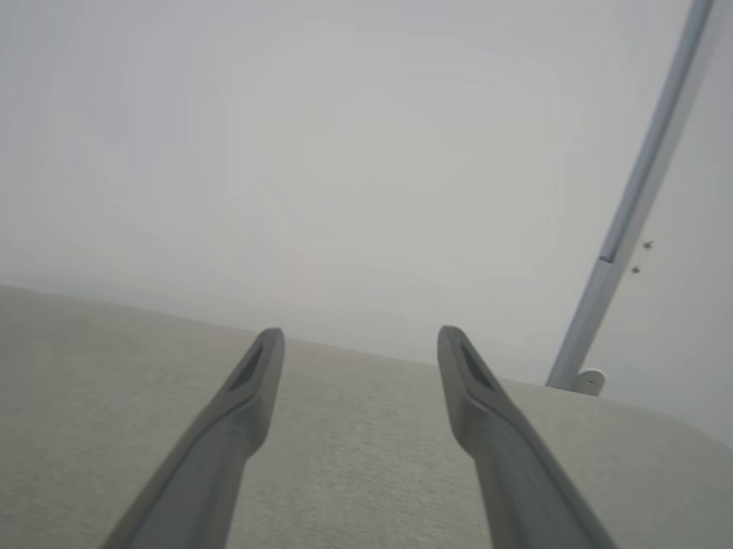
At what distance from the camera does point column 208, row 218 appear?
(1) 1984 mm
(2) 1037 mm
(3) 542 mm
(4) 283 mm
(3) 542 mm
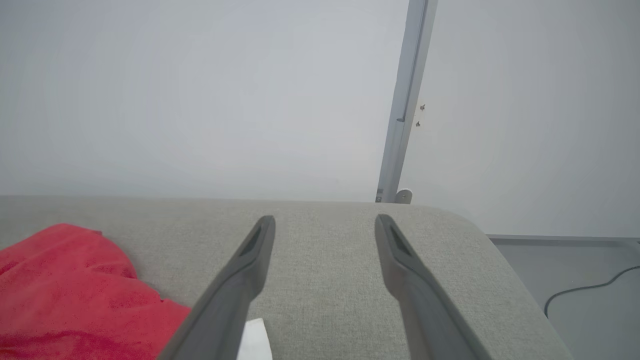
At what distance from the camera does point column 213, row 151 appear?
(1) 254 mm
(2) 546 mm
(2) 546 mm
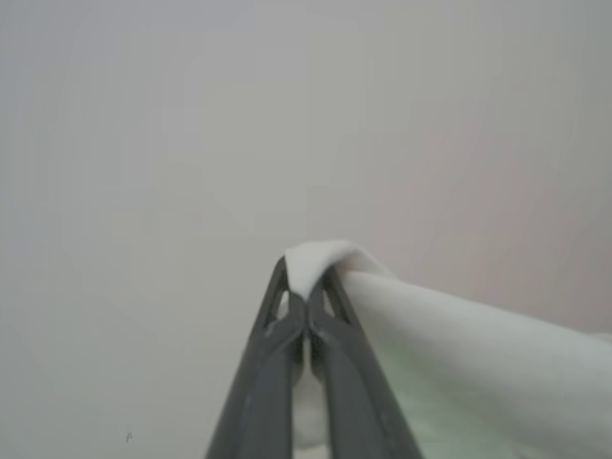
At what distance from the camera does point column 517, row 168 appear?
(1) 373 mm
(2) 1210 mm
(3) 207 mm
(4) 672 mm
(1) 373 mm
